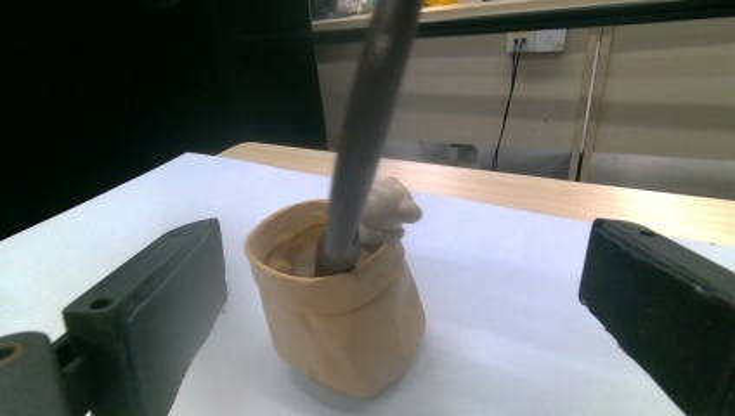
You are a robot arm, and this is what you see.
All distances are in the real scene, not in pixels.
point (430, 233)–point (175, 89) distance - 53.6 in
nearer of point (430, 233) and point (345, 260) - Point (345, 260)
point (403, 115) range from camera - 61.6 in
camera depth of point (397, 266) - 6.9 in
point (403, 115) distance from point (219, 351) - 56.6 in
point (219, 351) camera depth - 9.0 in
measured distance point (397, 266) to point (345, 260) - 1.4 in
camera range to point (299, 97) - 52.4 in
